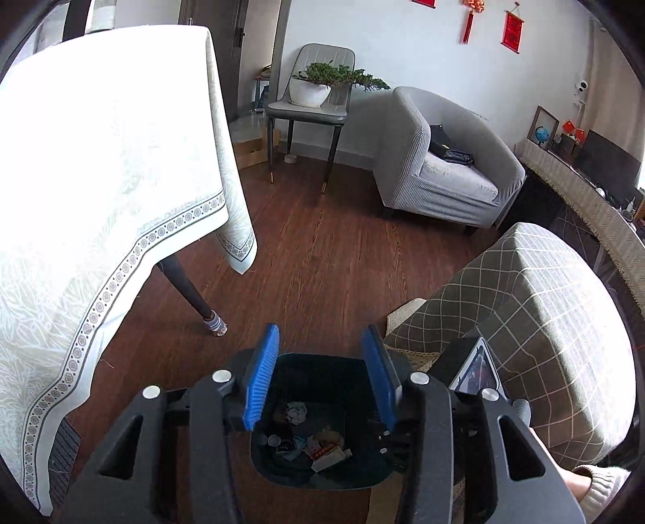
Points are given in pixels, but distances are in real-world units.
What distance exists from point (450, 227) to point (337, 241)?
0.726 m

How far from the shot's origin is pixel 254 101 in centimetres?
249.6

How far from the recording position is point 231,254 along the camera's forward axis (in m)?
0.439

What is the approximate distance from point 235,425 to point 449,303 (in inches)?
17.77

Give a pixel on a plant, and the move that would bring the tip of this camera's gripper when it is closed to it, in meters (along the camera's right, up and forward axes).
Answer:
(319, 97), offset (-0.007, 0.907, 0.928)

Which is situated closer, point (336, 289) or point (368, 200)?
point (336, 289)

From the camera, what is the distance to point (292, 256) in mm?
933

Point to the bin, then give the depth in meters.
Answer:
(323, 472), 0.424 meters

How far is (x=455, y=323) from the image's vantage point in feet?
1.392

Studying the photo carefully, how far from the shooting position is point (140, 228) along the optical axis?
222 millimetres

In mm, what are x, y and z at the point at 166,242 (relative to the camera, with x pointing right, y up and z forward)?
(-194, 31, 268)

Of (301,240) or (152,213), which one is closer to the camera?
(152,213)

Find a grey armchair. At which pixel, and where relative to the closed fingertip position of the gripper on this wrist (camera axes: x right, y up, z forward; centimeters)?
[444,169], offset (54.4, 46.2, 80.4)

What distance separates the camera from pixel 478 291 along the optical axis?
37.0 cm

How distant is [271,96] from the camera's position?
4.380 feet

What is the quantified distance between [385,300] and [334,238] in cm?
35.0

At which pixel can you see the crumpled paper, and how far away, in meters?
(296, 413), 0.520 meters

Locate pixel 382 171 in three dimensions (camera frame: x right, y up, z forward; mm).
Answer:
(303, 466, 1126)

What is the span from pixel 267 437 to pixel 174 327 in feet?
1.417

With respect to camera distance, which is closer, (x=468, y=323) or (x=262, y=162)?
(x=468, y=323)

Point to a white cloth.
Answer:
[101,181]

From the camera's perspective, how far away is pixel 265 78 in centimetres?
235.2
